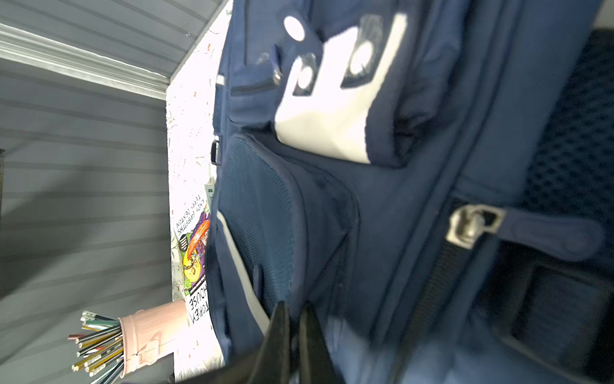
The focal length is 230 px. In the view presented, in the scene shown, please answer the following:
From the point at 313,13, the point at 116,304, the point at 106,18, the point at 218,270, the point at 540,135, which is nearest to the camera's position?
the point at 540,135

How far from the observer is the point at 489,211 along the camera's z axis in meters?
0.073

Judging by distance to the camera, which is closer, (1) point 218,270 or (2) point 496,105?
(2) point 496,105

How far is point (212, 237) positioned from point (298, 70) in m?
0.193

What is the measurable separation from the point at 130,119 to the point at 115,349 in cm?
48.7

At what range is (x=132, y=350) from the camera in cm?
39.5

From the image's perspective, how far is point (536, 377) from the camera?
0.269 feet

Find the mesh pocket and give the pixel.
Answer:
(264, 216)

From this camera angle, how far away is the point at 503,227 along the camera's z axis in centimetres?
7.2

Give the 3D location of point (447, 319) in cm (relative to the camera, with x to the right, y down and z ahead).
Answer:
(5.5, 4.7, 9.4)

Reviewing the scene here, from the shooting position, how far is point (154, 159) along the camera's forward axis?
1.969 ft

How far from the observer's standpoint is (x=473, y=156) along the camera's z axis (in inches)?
3.05

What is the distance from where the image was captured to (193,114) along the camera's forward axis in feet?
1.519

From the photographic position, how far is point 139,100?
1.927 feet

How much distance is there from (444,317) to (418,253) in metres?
0.027

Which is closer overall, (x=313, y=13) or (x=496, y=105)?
(x=496, y=105)

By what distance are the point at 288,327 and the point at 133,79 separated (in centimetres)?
73.5

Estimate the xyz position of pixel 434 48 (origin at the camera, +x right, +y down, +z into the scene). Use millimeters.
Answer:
(42, -45, 76)
